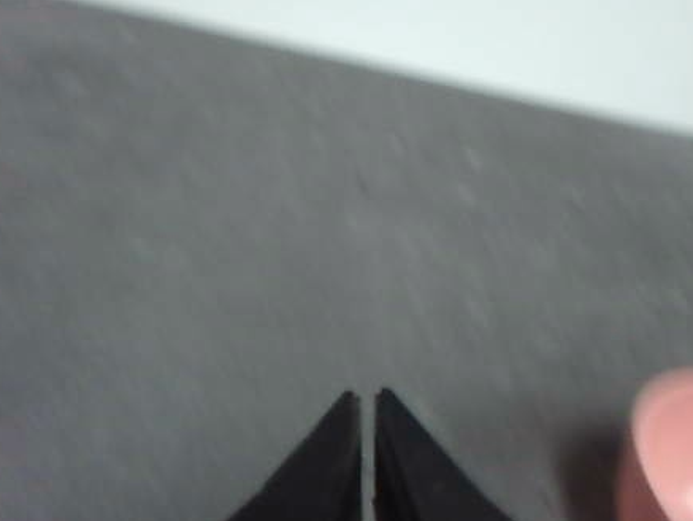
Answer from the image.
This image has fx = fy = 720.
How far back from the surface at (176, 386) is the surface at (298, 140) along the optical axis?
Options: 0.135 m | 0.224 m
0.224 m
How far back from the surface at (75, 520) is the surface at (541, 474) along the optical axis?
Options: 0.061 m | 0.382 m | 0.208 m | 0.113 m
0.061 m
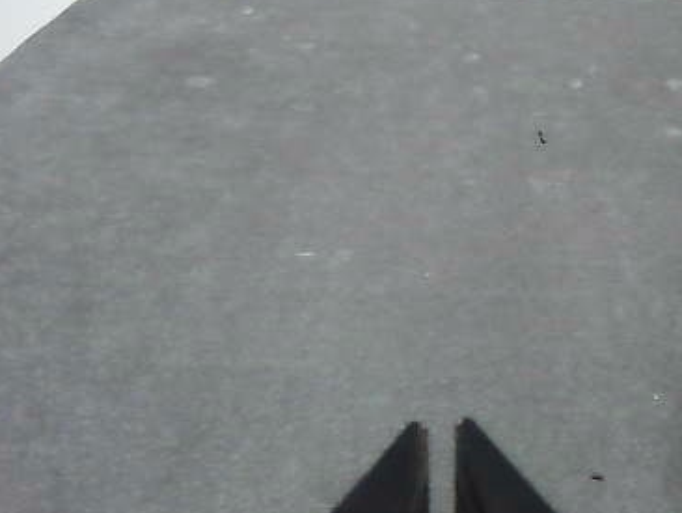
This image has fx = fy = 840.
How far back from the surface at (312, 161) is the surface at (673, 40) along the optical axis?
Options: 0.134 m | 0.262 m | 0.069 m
0.134 m
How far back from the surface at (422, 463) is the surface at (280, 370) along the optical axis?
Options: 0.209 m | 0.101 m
0.209 m
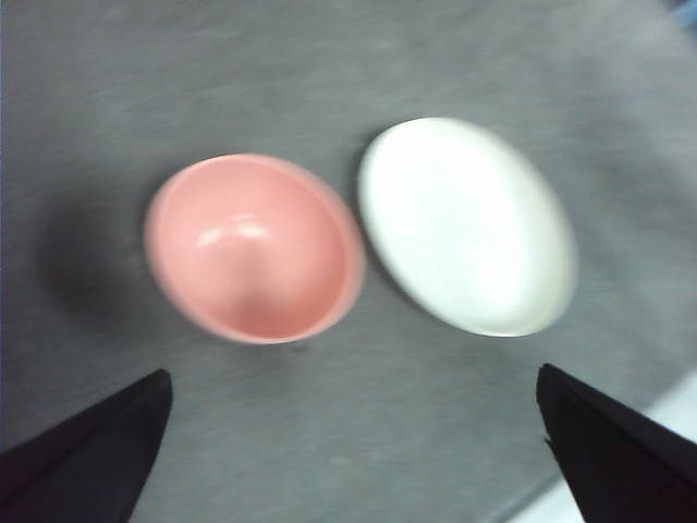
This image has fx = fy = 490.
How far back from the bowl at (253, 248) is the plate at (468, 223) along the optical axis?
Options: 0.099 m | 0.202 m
0.099 m
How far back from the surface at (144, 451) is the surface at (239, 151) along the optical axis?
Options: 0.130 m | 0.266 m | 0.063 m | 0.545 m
0.266 m
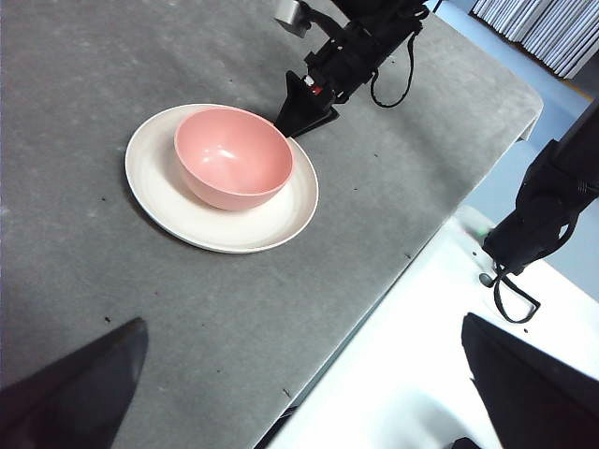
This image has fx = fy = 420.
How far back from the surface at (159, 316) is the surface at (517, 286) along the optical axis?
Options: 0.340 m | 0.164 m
0.164 m
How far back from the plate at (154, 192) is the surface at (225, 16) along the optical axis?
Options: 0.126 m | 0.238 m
0.238 m
